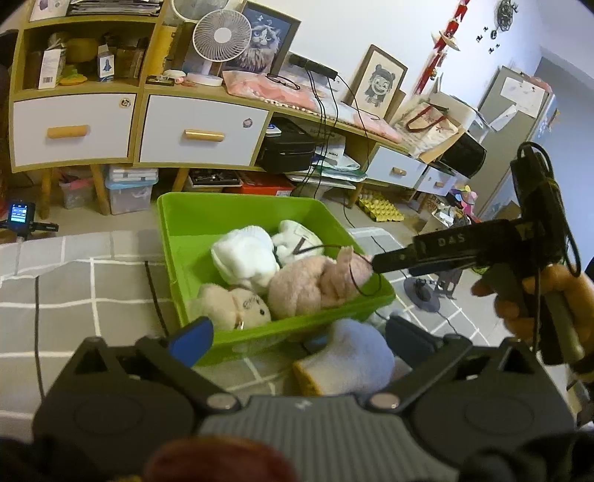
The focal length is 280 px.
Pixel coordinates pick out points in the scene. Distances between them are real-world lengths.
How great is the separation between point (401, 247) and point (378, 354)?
1.185 ft

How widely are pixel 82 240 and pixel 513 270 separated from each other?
18.21 inches

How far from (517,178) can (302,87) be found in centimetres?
94.2

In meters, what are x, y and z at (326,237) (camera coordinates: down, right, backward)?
(-0.028, 0.036, -0.428)

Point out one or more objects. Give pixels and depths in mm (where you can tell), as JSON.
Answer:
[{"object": "green bin", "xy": [175, 237]}, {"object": "black cable", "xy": [319, 102]}, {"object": "light blue plush toy", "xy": [353, 356], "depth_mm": 249}]

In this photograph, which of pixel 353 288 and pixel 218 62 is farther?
pixel 218 62

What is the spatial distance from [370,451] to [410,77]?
1.675 m

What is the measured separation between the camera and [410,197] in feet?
6.258

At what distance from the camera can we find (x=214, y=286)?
244 millimetres

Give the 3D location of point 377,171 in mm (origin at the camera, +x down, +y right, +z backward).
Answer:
(-389, 345, -1218)

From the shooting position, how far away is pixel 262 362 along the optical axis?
10.37 inches

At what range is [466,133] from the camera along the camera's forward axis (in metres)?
1.264

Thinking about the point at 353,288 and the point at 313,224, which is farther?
the point at 313,224

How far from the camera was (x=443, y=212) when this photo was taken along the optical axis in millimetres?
1474

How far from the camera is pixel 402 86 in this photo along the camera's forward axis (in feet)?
4.113

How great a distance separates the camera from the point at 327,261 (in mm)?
313

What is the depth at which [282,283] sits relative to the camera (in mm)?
285

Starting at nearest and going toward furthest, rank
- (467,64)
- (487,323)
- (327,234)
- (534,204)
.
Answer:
(534,204) → (327,234) → (487,323) → (467,64)
